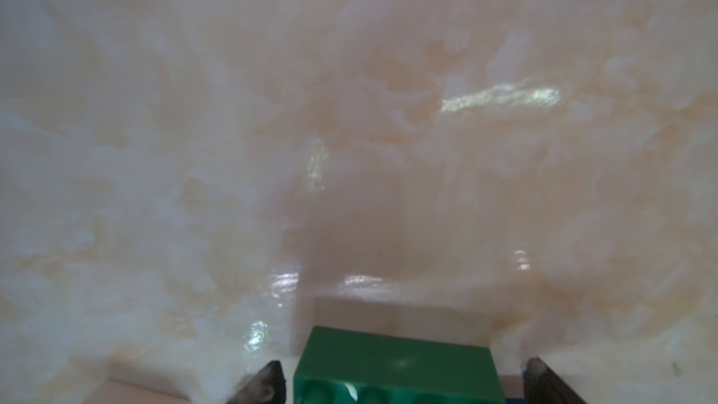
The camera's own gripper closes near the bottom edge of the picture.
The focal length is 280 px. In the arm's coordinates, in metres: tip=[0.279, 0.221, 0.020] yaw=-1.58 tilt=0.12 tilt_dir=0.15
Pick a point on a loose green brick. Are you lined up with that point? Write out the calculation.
Loose green brick: pixel (398, 396)
Where the gripper would land: (399, 382)
Error right in the picture ≈ 0.000 m
Error up in the picture ≈ 0.007 m, ignoring height (the point only appears below the landing spot because of the viewpoint)
Picture right, in the arm's axes = (cos(yaw), sin(yaw)) = (cos(-1.58), sin(-1.58)) = (-0.009, -1.000)
Picture up, in the arm's axes = (-sin(yaw), cos(yaw)) = (1.000, -0.009)
Move = error right × picture right + error up × picture up = 0.000 × (-0.009, -1.000) + 0.007 × (1.000, -0.009) = (0.007, 0.000) m
Goal = tip + move = (0.279, 0.221) + (0.007, 0.000) = (0.286, 0.221) m
Distance to move = √(0.007² + 0.000²) = 0.007 m
Lined up (within 0.02 m)? 0.007 < 0.02, so yes
